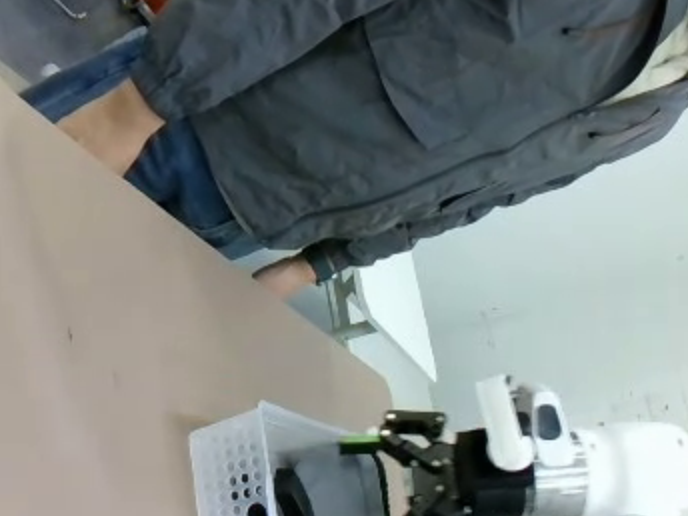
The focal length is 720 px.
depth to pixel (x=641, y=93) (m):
0.761
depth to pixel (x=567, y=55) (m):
0.702
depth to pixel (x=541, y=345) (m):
3.812
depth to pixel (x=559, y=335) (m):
3.798
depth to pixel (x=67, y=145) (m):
0.542
